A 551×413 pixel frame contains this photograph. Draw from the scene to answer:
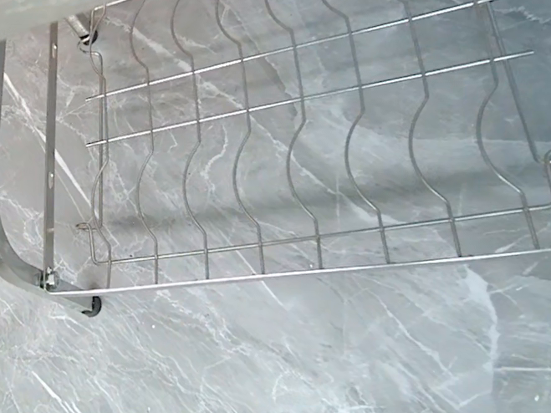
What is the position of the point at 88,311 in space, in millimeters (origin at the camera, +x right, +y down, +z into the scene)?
(-139, 75, 411)

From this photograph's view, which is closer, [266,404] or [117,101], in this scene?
[266,404]

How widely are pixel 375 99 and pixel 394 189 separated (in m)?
0.062

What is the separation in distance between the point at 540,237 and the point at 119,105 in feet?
0.957

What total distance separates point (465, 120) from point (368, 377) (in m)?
0.165

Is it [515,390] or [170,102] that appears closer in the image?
[515,390]

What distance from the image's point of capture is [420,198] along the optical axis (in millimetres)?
412

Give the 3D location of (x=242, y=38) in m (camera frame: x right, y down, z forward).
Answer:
(-0.028, -0.125, 0.460)

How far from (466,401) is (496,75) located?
18.9 cm

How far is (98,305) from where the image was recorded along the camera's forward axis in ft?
1.359

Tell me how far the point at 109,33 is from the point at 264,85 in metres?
0.149

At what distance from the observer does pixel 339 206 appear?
416 mm

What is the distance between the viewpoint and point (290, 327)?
399 millimetres

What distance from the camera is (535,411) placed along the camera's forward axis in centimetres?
37.5

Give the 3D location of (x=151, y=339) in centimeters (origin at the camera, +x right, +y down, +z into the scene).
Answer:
(-8.9, 9.0, 40.6)

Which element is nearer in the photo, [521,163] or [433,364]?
[433,364]

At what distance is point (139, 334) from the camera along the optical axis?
1.337 ft

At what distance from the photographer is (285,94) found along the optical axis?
1.452 feet

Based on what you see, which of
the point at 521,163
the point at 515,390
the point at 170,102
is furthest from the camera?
the point at 170,102

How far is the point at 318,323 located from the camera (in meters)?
0.398

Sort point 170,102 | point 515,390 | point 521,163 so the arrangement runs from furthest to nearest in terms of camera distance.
point 170,102 > point 521,163 > point 515,390

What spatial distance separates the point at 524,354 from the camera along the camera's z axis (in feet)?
1.259

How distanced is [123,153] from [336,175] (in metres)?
0.161
